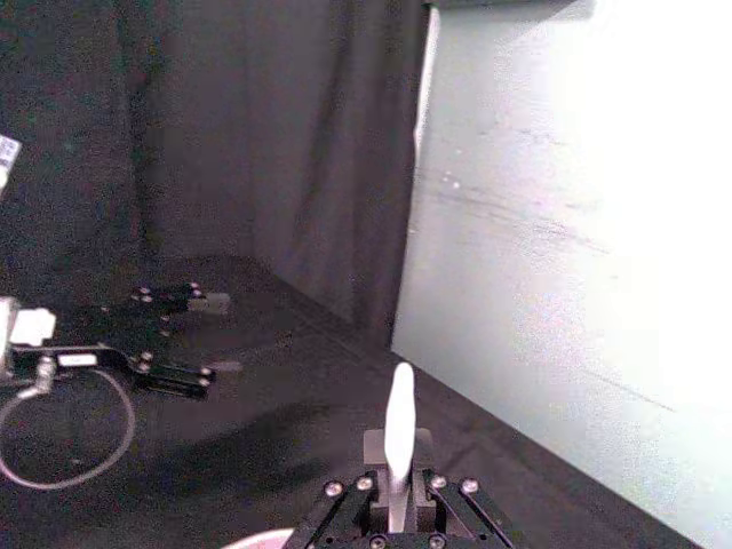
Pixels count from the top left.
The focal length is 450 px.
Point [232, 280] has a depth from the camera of 76.5 cm.
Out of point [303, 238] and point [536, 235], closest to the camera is point [536, 235].
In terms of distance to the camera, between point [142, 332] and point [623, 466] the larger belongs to point [623, 466].
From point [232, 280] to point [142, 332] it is 42.5 cm.
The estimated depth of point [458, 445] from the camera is 43.8 cm.
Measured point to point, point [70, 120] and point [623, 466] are 98.1 cm apart.
